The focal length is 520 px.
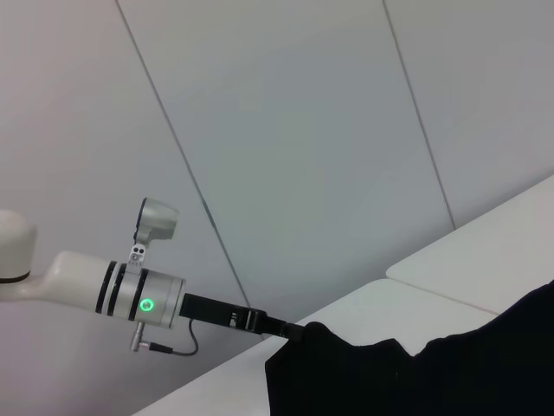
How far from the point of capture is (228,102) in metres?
0.816

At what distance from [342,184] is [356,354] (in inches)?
13.17

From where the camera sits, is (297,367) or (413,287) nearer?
(297,367)

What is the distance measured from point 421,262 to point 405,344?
0.785 feet

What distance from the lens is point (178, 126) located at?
0.802m

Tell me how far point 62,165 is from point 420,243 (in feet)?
2.000

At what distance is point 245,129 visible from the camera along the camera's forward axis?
0.831 metres

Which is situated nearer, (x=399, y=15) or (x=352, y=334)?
(x=352, y=334)

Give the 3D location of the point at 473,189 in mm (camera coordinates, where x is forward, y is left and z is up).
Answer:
(964, -349, 37)

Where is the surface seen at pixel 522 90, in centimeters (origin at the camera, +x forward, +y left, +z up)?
(96.2, -43.6, 21.6)

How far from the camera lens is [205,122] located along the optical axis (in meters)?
0.813

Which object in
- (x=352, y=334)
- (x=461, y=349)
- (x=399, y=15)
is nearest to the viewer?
(x=461, y=349)

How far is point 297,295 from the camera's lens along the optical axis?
90.3 centimetres

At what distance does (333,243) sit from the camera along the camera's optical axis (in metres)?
0.905

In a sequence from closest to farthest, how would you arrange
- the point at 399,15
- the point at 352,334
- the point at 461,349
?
the point at 461,349
the point at 352,334
the point at 399,15

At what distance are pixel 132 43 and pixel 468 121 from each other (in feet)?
1.903

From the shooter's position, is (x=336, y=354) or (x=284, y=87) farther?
(x=284, y=87)

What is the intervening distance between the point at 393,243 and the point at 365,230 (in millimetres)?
61

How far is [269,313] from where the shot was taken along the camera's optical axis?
893 mm

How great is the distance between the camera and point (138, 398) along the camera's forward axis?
83.7 cm

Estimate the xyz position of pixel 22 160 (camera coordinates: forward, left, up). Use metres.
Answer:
(0.745, 0.365, 0.069)

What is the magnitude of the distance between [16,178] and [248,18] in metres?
0.409

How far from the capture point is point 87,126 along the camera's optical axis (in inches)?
30.07
